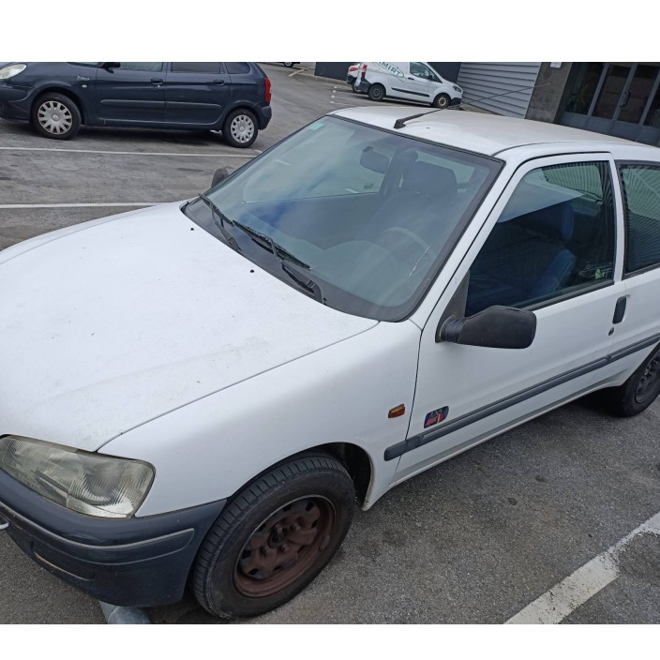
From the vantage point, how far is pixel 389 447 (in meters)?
2.50

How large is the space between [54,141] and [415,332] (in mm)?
8061

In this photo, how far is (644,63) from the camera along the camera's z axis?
16156 millimetres

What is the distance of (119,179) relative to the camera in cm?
755

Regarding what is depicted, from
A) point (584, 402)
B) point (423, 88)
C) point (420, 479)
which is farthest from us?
point (423, 88)

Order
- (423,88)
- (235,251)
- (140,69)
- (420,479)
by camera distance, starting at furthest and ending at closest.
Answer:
(423,88), (140,69), (420,479), (235,251)

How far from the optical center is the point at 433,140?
2.94 metres

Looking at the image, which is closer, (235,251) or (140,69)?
(235,251)

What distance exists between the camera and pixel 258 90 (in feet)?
33.5

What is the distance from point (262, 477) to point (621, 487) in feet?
7.89

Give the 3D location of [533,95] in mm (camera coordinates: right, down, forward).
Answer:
(6034, -6947, 18867)

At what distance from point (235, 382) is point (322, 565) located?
0.99m

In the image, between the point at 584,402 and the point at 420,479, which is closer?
the point at 420,479

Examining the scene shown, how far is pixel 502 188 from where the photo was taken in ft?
8.68

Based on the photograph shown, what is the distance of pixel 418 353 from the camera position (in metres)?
2.41

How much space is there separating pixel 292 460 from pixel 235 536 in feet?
1.03

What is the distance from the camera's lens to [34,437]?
1930mm

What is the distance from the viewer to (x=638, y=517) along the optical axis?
11.0 ft

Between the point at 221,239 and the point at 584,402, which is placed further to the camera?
the point at 584,402

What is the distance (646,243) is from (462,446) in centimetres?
157

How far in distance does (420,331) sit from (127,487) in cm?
119

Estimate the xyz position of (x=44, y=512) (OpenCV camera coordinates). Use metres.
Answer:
(-0.87, 0.56, 1.89)

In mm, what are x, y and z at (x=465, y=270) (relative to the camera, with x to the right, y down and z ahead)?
(538, -236, 2514)
